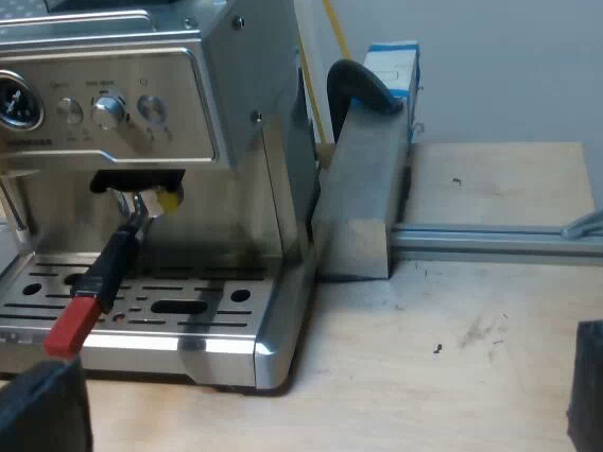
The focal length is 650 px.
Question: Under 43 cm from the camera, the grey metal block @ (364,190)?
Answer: No.

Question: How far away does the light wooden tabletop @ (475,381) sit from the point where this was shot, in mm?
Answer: 565 mm.

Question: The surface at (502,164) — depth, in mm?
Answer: 847 mm.

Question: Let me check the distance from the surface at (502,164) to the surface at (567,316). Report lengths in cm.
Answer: 28.7 cm.

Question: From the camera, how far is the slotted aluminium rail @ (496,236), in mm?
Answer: 691 mm.

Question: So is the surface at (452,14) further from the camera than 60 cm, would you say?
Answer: Yes.

